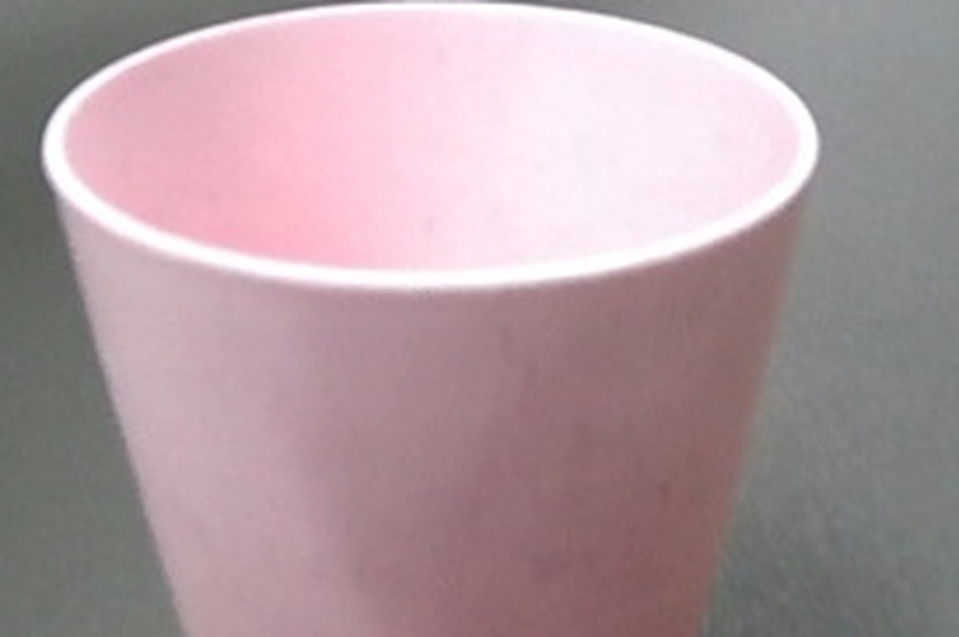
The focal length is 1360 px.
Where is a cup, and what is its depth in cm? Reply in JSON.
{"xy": [428, 414], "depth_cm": 11.1}
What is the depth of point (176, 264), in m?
0.109
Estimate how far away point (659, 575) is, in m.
0.137
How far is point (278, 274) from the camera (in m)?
0.105
